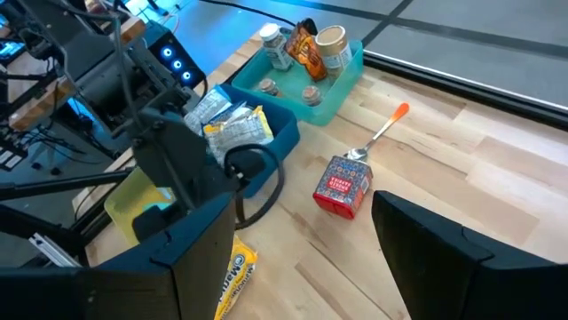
The left/right displacement of the orange-handled spoon relative to the tool tip is 120 millimetres right.
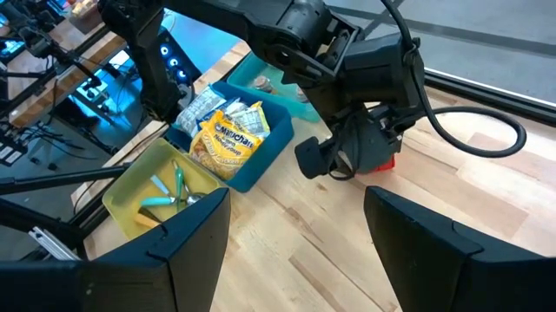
The left/right displacement of the blue bin near [244, 180] relative to the tool tip is 71 millimetres left.
